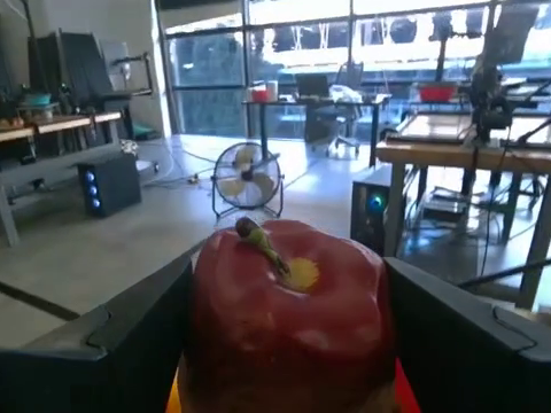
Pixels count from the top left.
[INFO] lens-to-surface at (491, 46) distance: 2.40 m
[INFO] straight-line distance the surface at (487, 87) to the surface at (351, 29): 2.76 m
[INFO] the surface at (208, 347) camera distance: 0.09 m
